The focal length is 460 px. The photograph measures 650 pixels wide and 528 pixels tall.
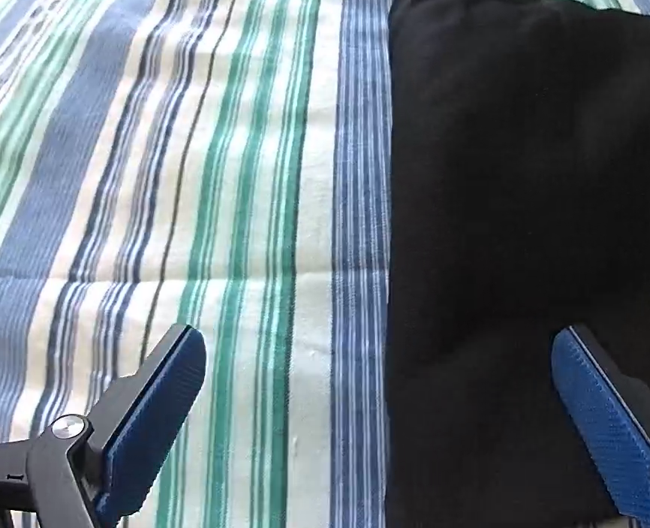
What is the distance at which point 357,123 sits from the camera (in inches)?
8.13

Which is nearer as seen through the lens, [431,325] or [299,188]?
[431,325]

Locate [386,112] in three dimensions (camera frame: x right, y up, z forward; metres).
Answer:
(0.028, 0.071, 0.207)

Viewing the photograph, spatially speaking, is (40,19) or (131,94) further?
(40,19)

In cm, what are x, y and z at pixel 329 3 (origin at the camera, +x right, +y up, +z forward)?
(0.0, 15.9, 25.3)

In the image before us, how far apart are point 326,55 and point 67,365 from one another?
0.661 feet

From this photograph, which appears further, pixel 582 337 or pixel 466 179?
pixel 466 179

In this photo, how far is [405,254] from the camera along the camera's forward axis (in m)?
0.146

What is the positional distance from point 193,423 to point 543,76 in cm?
18.2

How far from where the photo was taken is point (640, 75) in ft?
0.443

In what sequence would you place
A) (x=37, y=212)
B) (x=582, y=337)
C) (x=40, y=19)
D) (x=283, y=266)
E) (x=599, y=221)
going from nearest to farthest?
1. (x=582, y=337)
2. (x=599, y=221)
3. (x=283, y=266)
4. (x=37, y=212)
5. (x=40, y=19)

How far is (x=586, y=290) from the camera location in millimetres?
134

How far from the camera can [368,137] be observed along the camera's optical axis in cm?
20.2

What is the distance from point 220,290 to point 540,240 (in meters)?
0.120

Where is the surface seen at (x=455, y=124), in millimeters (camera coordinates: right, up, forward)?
(44, 47, 147)

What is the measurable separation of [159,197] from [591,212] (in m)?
0.184

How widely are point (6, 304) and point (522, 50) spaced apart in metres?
0.272

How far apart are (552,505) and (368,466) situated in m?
0.060

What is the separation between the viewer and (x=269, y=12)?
10.18 inches

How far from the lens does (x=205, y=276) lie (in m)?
0.186

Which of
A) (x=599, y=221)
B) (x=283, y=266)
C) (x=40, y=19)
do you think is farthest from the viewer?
(x=40, y=19)

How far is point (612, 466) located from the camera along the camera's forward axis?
73 mm

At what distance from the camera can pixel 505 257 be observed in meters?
0.136
